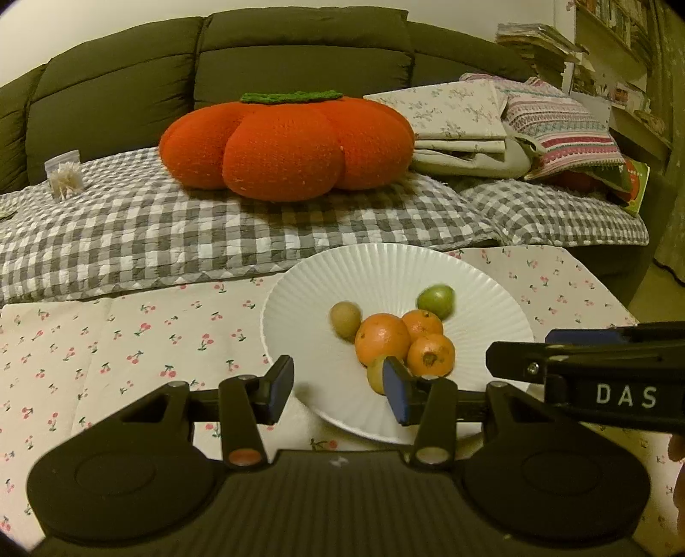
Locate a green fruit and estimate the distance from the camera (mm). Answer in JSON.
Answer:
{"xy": [436, 301], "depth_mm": 263}

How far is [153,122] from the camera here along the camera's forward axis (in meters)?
0.619

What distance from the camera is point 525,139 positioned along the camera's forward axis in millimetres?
470

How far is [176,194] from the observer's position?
0.344 metres

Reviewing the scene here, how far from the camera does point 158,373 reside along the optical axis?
0.219 meters

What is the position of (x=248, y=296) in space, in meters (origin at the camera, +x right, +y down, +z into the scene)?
(-0.085, 0.008, 0.297)

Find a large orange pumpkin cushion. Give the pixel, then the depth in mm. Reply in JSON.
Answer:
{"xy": [283, 146], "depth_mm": 290}

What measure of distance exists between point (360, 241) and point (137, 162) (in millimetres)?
530

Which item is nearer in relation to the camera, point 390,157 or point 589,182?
point 390,157

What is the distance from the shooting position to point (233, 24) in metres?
0.603

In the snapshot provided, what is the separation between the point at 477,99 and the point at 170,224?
59.1 centimetres

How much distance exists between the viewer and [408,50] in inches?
26.98

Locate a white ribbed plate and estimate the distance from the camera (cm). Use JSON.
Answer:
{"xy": [385, 274], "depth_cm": 30.0}

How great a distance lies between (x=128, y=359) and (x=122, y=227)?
0.523 ft

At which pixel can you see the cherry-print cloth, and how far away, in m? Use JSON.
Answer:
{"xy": [129, 343], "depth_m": 0.241}

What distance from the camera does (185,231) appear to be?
1.012 ft

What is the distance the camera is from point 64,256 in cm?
26.5

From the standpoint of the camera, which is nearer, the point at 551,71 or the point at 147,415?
the point at 147,415

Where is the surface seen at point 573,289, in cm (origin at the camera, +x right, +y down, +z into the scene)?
(29.7, 0.2, 32.2)

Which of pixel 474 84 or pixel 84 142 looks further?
pixel 84 142

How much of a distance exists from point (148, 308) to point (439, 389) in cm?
28.9

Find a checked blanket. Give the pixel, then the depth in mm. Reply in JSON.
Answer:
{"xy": [171, 223], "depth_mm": 309}
